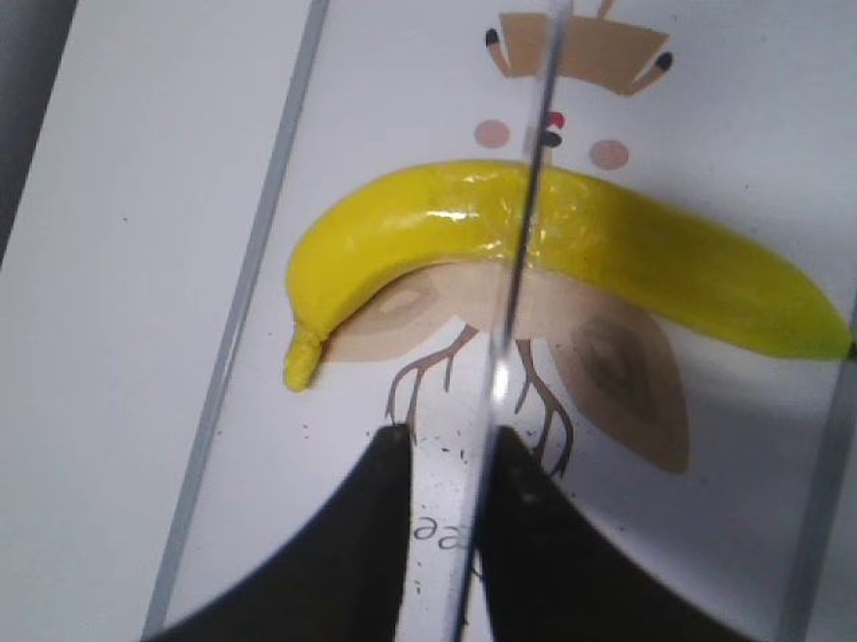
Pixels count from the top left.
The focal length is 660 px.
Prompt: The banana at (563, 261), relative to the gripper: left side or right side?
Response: right

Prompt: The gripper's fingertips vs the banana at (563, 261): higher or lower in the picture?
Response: Lower.

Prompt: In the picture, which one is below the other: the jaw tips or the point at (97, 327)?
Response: The jaw tips.

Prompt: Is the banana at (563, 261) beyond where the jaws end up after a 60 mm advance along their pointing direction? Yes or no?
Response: Yes.

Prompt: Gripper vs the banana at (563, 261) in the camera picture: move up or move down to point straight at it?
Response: up

